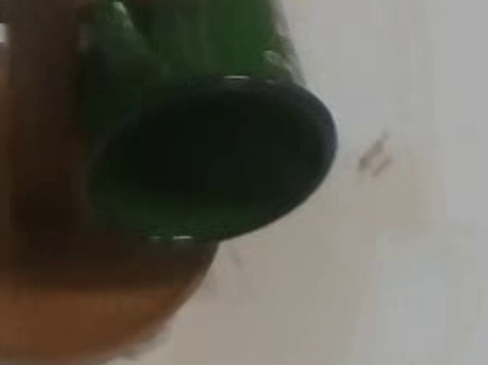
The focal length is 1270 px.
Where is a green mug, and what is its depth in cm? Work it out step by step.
Position in the image: (208, 138)
Edges: (83, 88), (303, 88)
Apparent size = 303 - 83 = 220 px
Real size ≈ 7.2 cm
Depth = focal length * real size / apparent size = 1270 * 7.2 / 220 = 41.6 cm
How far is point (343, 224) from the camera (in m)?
0.537
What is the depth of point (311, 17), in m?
0.584
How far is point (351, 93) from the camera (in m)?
0.567
